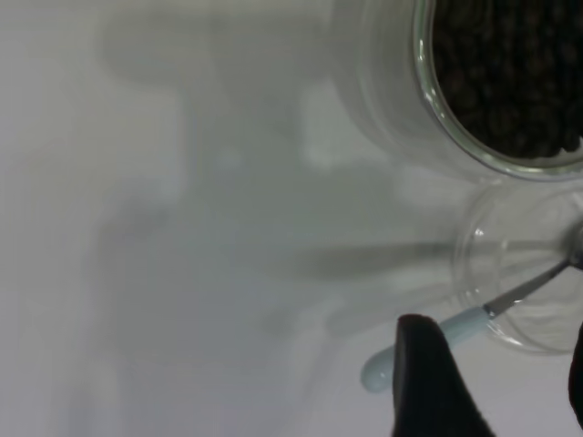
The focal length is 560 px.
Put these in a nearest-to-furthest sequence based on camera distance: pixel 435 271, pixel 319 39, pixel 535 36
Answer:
pixel 535 36 < pixel 319 39 < pixel 435 271

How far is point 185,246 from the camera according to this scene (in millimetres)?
252

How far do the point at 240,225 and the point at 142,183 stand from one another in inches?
1.83

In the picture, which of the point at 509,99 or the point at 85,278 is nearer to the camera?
the point at 509,99

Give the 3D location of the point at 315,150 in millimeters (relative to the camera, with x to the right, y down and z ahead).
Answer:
(8, -33, 250)

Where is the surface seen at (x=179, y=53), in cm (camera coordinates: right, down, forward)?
(-5.0, -7.3, 23.7)

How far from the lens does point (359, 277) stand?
0.860ft

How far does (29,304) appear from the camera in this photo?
249 millimetres

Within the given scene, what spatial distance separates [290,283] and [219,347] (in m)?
0.044

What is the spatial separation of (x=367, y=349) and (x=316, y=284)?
0.041 m

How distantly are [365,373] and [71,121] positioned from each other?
0.574 feet

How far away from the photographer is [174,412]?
0.868ft

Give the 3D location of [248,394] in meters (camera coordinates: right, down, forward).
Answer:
(-0.024, 0.081, 0.267)

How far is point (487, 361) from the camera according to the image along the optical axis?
0.275 meters

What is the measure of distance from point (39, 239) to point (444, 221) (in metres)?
0.181

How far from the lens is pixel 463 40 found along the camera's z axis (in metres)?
0.181

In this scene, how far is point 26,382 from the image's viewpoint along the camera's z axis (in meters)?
0.255

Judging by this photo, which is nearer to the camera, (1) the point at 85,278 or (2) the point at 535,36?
(2) the point at 535,36

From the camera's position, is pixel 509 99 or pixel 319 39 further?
pixel 319 39

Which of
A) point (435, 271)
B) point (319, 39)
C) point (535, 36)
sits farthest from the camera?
point (435, 271)

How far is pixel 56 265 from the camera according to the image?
0.247 metres

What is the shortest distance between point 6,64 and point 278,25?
0.113 metres

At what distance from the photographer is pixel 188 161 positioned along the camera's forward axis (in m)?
0.245
